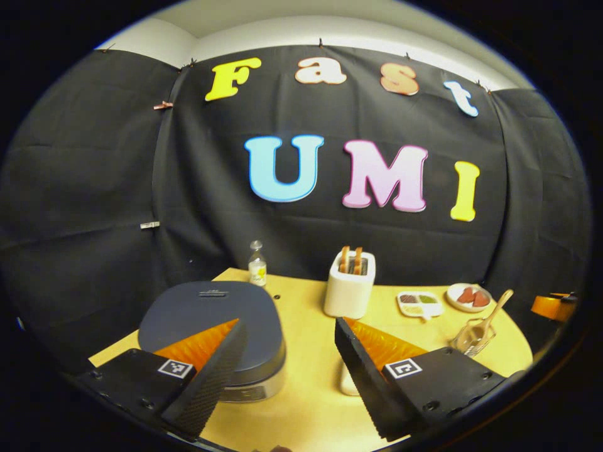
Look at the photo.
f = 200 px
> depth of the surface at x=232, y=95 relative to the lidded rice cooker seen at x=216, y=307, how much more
457 millimetres.
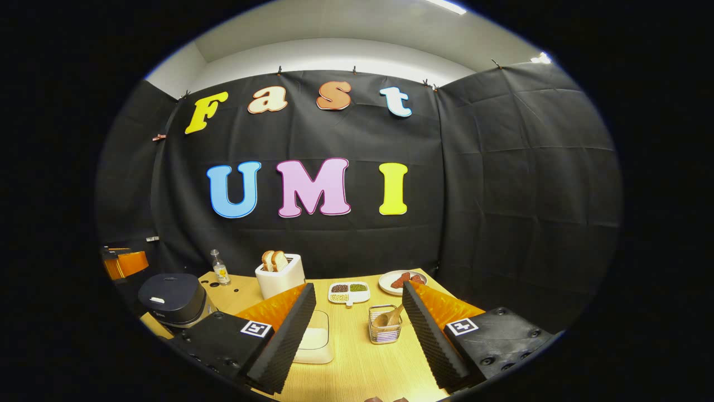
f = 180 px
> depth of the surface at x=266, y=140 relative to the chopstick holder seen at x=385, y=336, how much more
469 millimetres.
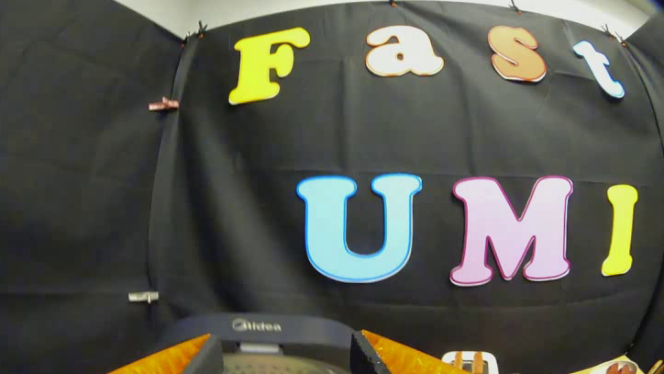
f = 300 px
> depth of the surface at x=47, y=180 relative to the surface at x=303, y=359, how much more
288 millimetres.
